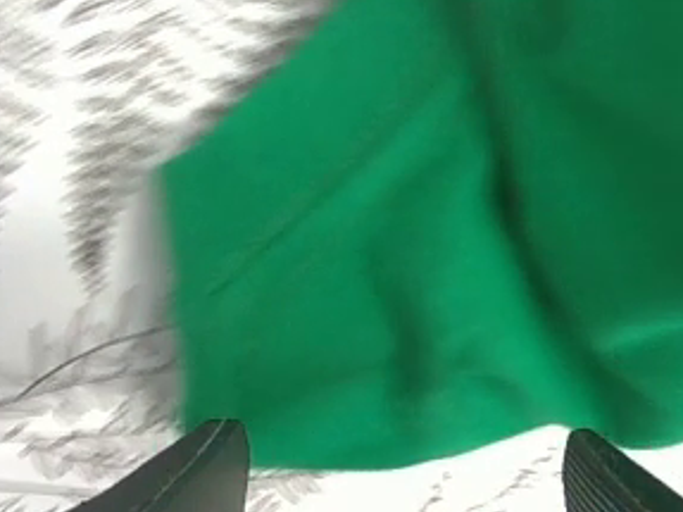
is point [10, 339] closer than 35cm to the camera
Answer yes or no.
Yes.
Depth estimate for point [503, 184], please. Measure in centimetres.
15.1cm.
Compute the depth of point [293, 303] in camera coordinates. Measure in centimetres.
15.6cm.
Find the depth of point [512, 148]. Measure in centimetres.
14.4cm.
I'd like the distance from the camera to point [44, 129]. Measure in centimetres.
14.5cm.
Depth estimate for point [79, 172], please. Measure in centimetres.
15.0cm.
